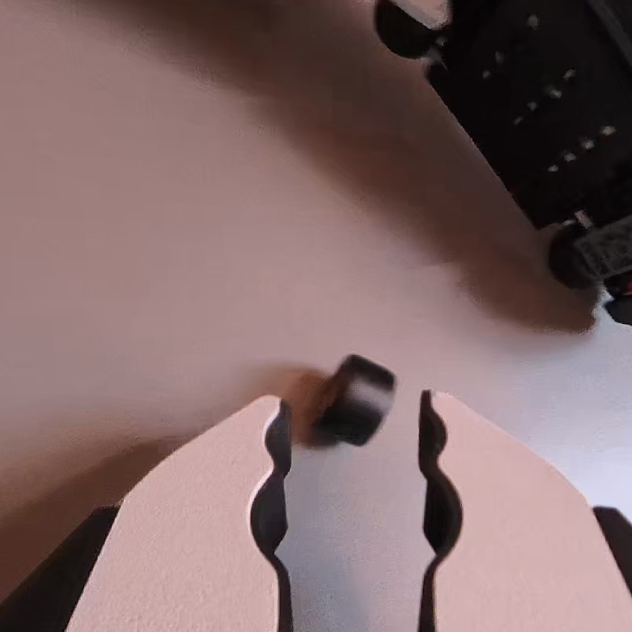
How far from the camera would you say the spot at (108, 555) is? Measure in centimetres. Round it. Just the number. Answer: 8
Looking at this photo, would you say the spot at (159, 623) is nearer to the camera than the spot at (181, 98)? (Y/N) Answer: Y.
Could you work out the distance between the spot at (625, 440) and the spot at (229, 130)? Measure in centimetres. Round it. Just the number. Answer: 17
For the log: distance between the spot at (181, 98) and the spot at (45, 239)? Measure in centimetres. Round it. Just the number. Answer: 6
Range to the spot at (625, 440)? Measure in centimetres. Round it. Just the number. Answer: 20
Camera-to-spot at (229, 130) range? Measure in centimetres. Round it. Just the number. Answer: 21
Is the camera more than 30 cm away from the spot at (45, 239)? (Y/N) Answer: N.
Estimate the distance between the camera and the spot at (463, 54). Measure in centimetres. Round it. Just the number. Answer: 19
